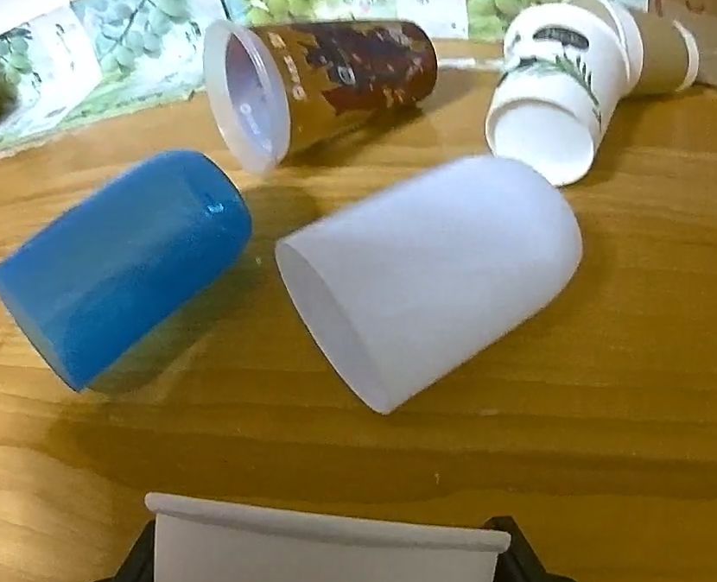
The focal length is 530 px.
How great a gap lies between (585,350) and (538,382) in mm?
24

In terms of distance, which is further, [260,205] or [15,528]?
[260,205]

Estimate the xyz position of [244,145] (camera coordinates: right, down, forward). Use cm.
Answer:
(-6.5, -8.7, 30.0)

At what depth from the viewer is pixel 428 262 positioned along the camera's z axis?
154 mm

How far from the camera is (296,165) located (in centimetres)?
29.1

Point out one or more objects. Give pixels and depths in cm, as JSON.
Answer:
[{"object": "brown printed cup", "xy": [325, 81], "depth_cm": 24.9}, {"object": "round wooden table", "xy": [712, 425], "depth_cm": 15.5}, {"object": "blue cup", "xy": [125, 280], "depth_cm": 18.8}, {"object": "white frosted cup", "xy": [437, 269], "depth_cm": 15.4}, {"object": "panda paper cup", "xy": [560, 87], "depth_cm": 21.6}]

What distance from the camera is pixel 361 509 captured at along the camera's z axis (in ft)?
0.511

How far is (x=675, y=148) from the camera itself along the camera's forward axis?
26.6cm

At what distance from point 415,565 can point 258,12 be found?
0.483 meters

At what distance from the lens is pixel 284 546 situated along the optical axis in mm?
68

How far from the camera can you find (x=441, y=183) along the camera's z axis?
0.174 m

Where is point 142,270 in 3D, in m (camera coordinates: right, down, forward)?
(-0.082, -0.010, 0.192)

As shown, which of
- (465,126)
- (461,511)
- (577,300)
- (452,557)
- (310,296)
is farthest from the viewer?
(465,126)

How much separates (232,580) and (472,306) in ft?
0.356

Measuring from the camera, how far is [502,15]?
0.403m

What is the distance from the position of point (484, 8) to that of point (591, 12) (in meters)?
0.164

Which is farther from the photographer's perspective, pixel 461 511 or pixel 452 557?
pixel 461 511

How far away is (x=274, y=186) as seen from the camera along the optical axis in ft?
0.921
